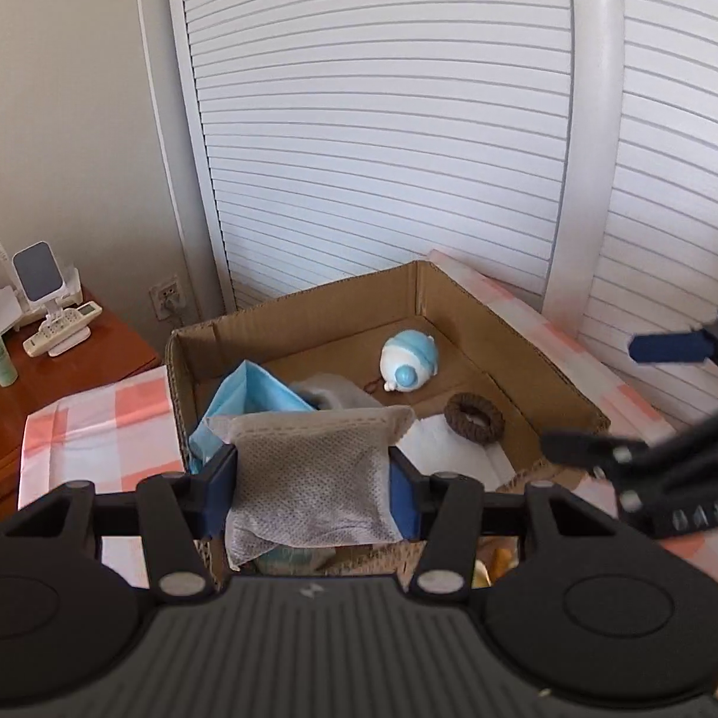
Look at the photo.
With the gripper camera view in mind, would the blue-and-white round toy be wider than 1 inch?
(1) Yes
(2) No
(1)
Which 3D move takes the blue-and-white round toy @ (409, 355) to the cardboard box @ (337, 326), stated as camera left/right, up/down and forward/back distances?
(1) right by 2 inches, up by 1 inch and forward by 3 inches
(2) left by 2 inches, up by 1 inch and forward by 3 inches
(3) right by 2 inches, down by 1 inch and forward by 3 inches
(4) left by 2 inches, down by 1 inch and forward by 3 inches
(2)
